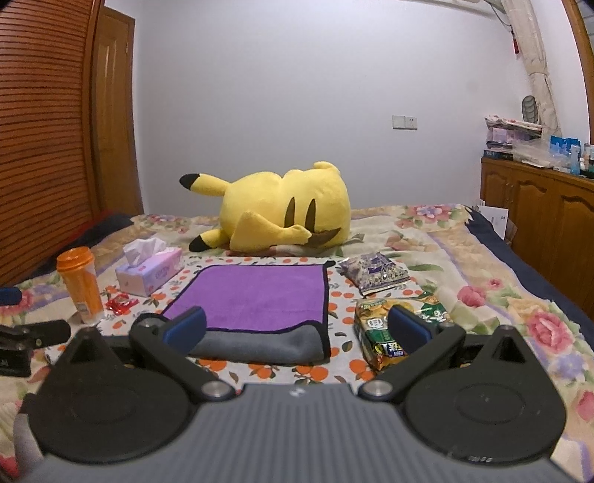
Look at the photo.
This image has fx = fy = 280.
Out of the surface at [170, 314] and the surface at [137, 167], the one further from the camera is the surface at [137, 167].
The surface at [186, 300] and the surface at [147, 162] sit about 1.9 meters from each other.
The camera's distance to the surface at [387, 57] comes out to 1.5 meters.
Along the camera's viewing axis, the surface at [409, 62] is 1.4 meters out.
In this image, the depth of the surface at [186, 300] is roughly 0.5 meters.
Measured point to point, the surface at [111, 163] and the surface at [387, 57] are 2.0 meters apart.
